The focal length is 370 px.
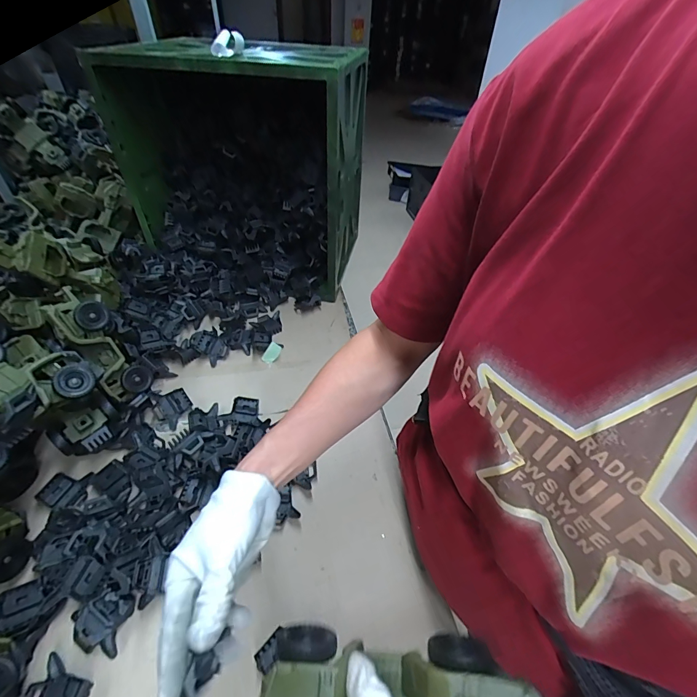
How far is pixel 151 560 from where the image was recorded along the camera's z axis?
1.372ft

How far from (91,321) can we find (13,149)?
28.94 inches

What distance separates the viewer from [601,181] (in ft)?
0.530

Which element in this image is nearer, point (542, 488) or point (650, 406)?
point (650, 406)

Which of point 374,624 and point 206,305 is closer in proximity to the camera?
point 374,624

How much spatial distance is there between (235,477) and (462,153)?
0.310m

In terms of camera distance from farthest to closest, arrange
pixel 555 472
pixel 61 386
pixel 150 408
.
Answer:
pixel 150 408, pixel 61 386, pixel 555 472

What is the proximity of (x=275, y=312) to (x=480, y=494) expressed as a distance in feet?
1.989

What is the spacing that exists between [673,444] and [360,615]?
0.390 metres

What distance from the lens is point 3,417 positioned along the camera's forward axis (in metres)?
0.368

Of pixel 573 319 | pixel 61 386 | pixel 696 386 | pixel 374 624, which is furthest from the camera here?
pixel 61 386

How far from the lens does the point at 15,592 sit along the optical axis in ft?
1.317

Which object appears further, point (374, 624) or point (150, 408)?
point (150, 408)

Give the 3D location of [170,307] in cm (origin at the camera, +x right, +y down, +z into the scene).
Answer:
(-35.9, -8.4, 74.1)

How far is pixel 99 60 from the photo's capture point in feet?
1.925

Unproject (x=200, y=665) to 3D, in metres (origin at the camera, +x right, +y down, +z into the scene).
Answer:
(-0.097, 0.207, 0.240)

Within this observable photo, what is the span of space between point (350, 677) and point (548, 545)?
15.1 centimetres

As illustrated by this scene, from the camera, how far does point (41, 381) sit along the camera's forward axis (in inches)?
17.80

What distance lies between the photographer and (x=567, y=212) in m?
0.175

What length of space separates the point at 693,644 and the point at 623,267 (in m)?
0.161

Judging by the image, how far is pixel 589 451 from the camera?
0.177 meters

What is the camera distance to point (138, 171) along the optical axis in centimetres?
73.0

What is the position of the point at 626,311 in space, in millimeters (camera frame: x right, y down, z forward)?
(119, -16, 157)
